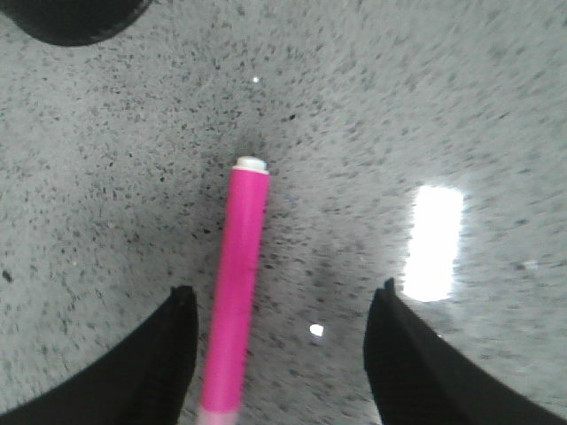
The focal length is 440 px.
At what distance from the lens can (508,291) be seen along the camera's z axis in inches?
6.69

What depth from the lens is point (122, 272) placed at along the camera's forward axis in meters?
0.189

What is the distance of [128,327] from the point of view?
187mm

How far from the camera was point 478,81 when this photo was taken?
17.9 centimetres

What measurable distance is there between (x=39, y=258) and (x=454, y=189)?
18.0cm

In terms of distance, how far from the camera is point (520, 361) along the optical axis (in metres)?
0.167

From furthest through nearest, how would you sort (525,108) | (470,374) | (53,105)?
(53,105)
(525,108)
(470,374)

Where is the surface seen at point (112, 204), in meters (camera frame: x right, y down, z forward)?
(-0.075, 0.004, 0.192)

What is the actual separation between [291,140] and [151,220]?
0.070 m

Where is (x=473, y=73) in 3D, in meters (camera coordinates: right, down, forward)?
(0.077, -0.050, 0.180)

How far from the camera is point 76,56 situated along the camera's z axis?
200 mm

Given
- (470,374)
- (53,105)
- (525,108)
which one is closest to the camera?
(470,374)

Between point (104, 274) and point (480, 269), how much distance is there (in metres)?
0.156

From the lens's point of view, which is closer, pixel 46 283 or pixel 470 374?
pixel 470 374

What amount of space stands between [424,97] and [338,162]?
4.4 cm

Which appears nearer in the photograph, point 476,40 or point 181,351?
point 181,351

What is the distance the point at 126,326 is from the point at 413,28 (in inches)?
6.87

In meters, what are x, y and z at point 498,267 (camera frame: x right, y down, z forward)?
(0.083, 0.028, 0.171)

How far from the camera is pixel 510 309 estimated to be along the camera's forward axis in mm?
169

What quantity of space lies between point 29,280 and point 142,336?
137 millimetres

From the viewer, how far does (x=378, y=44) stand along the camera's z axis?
0.608ft

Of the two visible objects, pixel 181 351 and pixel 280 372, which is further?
pixel 280 372

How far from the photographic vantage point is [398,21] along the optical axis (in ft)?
0.609
